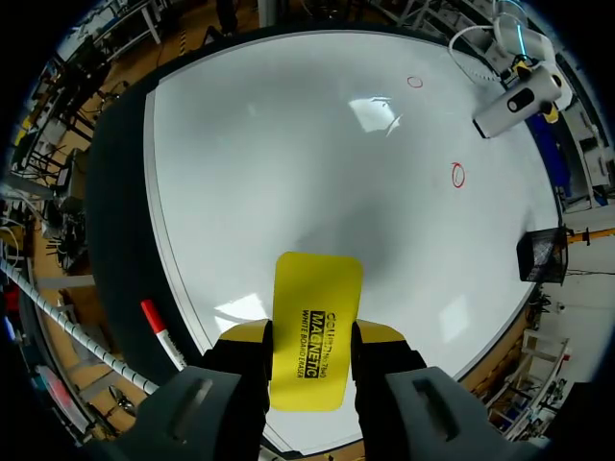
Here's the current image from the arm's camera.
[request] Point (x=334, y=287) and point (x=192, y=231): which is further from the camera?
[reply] point (x=192, y=231)
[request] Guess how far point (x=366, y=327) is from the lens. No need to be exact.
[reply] about 94 mm
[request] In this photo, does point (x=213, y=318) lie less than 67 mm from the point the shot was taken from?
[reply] no
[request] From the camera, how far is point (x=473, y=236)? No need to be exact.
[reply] about 195 mm
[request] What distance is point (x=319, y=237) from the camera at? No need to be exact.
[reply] about 177 mm
